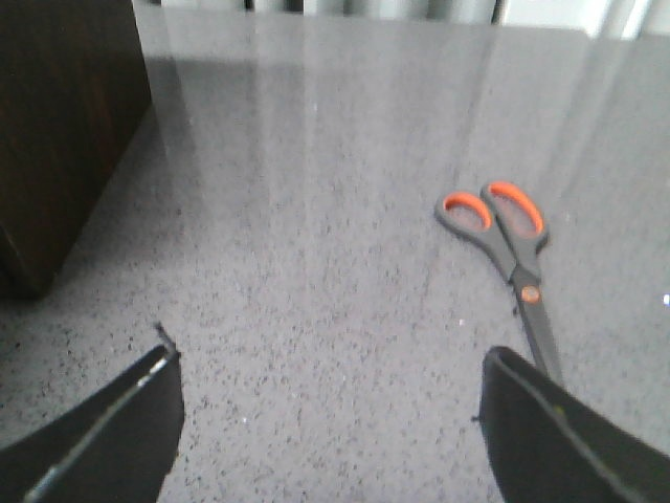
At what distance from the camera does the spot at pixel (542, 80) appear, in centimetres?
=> 56.5
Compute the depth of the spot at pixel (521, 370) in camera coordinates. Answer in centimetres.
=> 10.1
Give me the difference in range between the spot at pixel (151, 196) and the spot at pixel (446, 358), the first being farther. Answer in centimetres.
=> 9.3
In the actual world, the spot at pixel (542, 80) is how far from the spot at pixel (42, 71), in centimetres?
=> 48.2
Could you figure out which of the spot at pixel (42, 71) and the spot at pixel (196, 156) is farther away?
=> spot at pixel (196, 156)
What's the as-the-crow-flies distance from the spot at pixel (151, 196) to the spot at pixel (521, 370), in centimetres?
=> 35.2
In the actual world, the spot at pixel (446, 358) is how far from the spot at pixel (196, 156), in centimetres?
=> 26.9
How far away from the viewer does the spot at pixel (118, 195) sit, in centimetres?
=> 39.6
